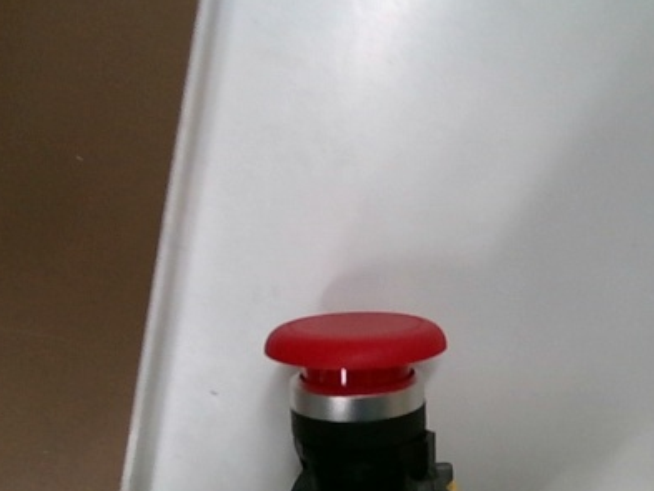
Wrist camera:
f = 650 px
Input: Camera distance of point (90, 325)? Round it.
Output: 0.32m
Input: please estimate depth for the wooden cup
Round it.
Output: not in view
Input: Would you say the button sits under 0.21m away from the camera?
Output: yes
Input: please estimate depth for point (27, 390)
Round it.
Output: 0.33m
